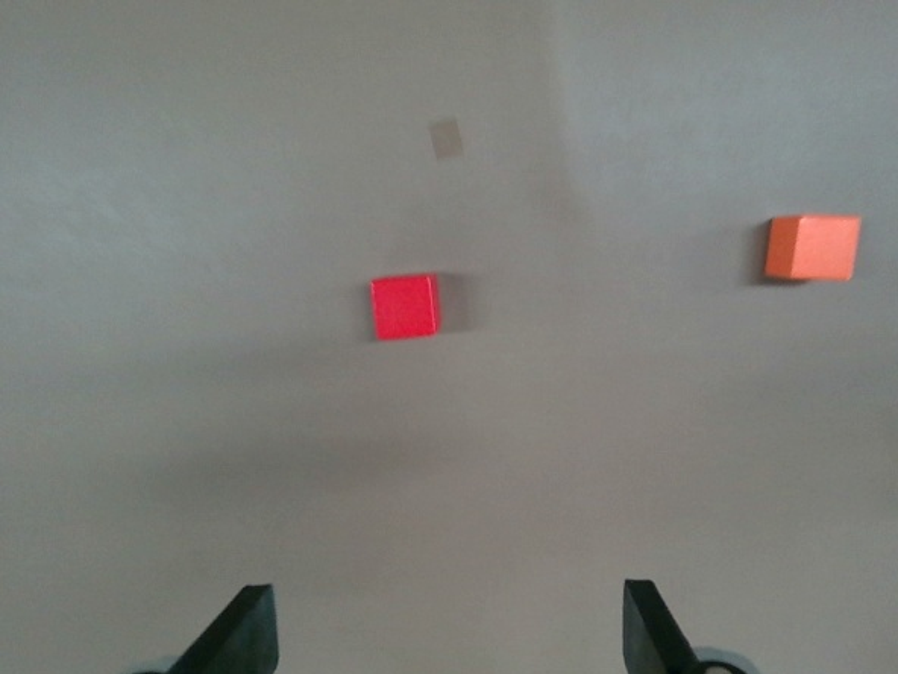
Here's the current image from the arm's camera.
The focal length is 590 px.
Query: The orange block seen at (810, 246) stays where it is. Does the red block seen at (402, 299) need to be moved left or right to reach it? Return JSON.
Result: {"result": "right"}
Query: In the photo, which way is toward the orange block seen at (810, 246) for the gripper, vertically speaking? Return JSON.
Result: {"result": "up"}
